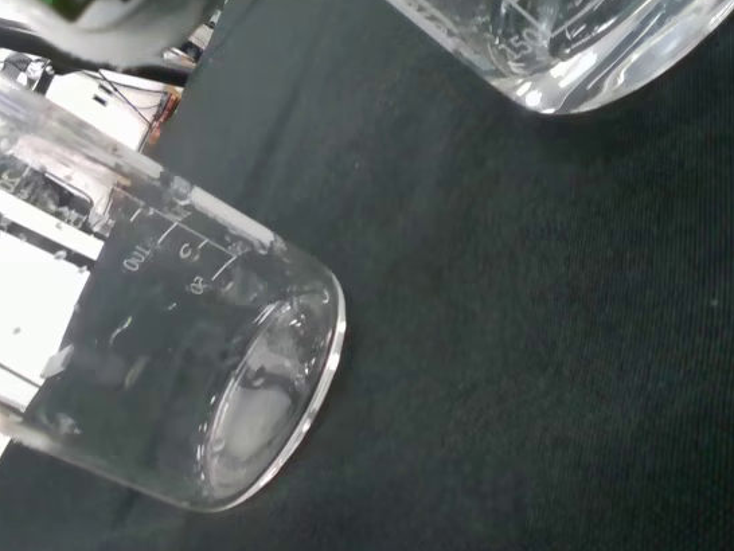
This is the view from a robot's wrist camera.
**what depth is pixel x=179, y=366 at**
About 164 mm.

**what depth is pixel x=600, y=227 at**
About 127 mm.

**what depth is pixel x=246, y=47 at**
About 465 mm.

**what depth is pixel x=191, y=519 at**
About 195 mm.

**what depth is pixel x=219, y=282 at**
About 169 mm.

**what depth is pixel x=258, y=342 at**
About 171 mm.

